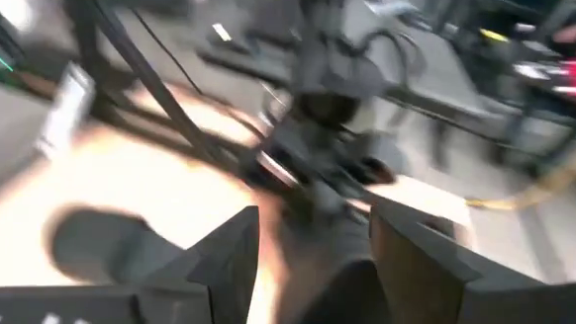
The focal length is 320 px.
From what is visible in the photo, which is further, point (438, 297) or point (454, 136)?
point (454, 136)

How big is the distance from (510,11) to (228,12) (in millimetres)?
2661

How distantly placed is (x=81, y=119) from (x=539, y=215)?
9.079 feet

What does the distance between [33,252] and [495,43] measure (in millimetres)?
2669

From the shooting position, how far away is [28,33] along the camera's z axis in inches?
23.77

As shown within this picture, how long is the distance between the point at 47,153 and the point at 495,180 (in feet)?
8.690

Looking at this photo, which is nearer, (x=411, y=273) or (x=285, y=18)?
(x=411, y=273)

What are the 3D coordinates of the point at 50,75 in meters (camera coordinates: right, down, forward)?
(-0.470, -0.172, 0.629)

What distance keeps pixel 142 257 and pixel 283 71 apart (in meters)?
0.553

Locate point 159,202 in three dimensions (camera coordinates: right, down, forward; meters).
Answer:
(-0.210, 0.066, 0.524)

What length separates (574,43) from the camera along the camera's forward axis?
210.7 cm

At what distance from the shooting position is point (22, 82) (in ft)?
1.984

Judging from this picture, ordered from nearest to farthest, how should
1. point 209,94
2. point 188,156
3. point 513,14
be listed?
point 188,156 < point 209,94 < point 513,14

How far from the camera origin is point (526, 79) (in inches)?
74.30

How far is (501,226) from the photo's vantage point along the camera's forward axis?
6.718ft

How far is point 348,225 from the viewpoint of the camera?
29.6cm

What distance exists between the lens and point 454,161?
234.7 centimetres

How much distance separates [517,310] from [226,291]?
50 mm

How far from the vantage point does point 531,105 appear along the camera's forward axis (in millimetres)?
2091

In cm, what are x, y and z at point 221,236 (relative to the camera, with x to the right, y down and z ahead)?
(-1.7, 1.8, 7.9)

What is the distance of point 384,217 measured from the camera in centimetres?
9.4

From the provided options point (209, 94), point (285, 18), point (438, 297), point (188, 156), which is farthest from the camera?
point (285, 18)

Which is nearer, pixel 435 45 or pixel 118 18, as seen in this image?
pixel 118 18
